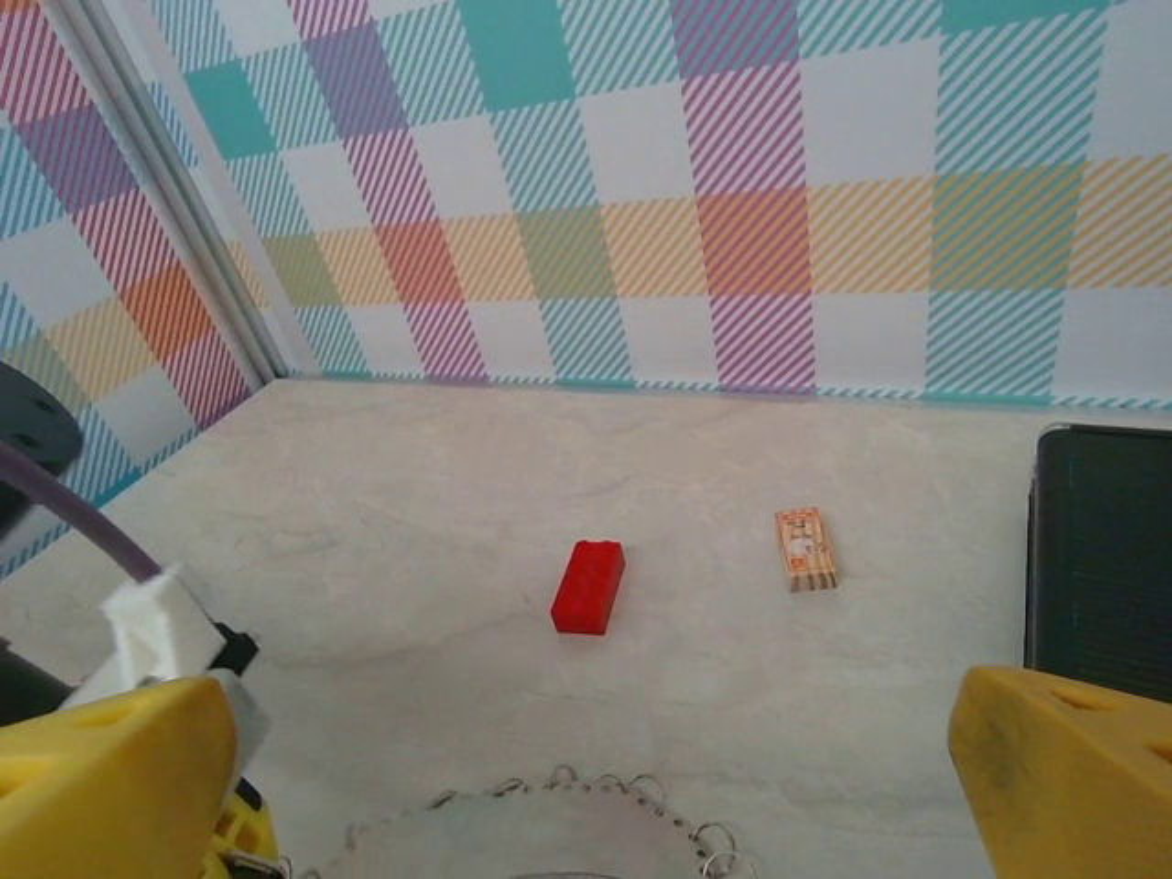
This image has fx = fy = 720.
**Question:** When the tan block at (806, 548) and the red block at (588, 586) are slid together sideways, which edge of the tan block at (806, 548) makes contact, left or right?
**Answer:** left

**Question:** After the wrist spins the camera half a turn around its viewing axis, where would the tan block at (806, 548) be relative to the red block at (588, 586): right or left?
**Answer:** left

